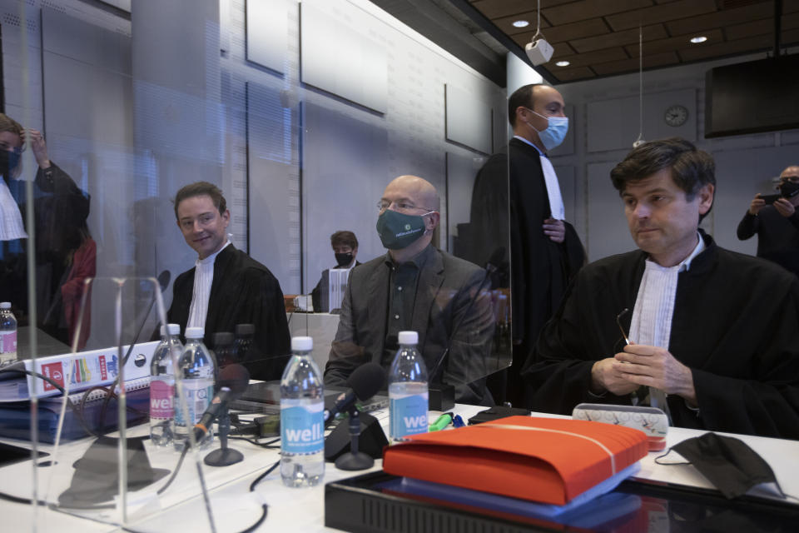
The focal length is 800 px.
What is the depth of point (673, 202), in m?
1.86
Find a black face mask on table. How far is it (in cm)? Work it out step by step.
Pixel: (725, 463)
Edge pixels: (675, 445), (781, 490)
Size in pixels = √((781 − 675)² + (490 − 445)²) = 115 px
True size ≈ 17.1 cm
Depth = focal length × true size ÷ size in pixels = 800 × 17.1 ÷ 115 = 119.0 cm
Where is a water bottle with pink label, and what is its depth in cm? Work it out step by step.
Pixel: (164, 386)
Edge pixels: (159, 445), (169, 324)
Size in pixels = √((169 − 159)² + (445 − 324)²) = 121 px
True size ≈ 21.1 cm
Depth = focal length × true size ÷ size in pixels = 800 × 21.1 ÷ 121 = 139.5 cm
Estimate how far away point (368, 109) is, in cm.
209.6
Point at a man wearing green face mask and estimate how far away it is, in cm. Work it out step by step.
Pixel: (416, 299)
Edge pixels: (393, 181), (456, 400)
Size in pixels = √((456 − 393)² + (400 − 181)²) = 228 px
True size ≈ 58.6 cm
Depth = focal length × true size ÷ size in pixels = 800 × 58.6 ÷ 228 = 205.6 cm
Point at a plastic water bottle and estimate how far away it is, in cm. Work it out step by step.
Pixel: (302, 418)
Edge pixels: (302, 336), (302, 485)
Size in pixels = 485 − 336 = 149 px
True size ≈ 22.6 cm
Depth = focal length × true size ÷ size in pixels = 800 × 22.6 ÷ 149 = 121.3 cm
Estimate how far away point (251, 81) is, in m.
1.72
